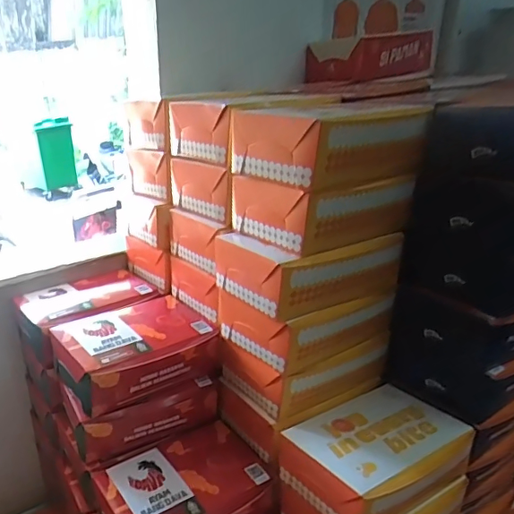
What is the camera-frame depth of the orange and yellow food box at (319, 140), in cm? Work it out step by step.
Edges: (230, 153), (424, 140)
True size across the view ≈ 19.9 cm
Size in the image = √((424 - 230)² + (153 - 140)²) = 194 px
Focal length ≈ 500 px
Distance = focal length × true size / size in the image = 500 × 19.9 / 194 = 51.3 cm
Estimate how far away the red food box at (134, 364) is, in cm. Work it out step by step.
Edges: (60, 381), (217, 329)
True size across the view ≈ 20.0 cm
Size in the image = √((217 - 60)² + (381 - 329)²) = 165 px
Distance = focal length × true size / size in the image = 500 × 20.0 / 165 = 60.6 cm
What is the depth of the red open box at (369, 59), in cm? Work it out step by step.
Edges: (305, 64), (433, 52)
True size across the view ≈ 21.1 cm
Size in the image = √((433 - 305)² + (64 - 52)²) = 129 px
Distance = focal length × true size / size in the image = 500 × 21.1 / 129 = 81.8 cm
